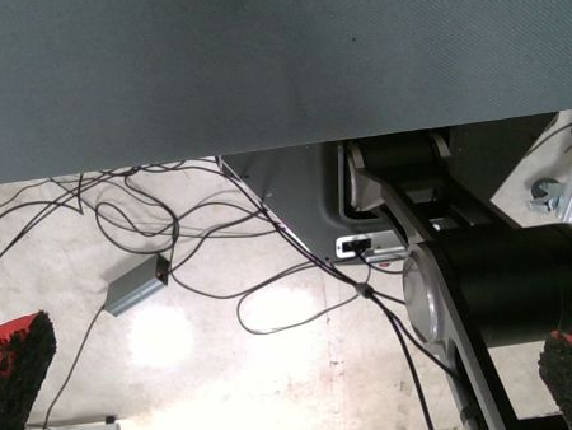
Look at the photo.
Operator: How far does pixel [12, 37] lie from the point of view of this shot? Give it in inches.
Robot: 6.6 inches
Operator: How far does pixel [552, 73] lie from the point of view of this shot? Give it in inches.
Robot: 8.1 inches
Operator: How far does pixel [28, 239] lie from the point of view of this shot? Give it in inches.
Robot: 49.3 inches
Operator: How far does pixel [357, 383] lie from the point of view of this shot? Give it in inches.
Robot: 70.2 inches
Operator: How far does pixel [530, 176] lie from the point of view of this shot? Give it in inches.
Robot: 51.4 inches
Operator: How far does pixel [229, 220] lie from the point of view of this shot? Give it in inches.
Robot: 50.7 inches
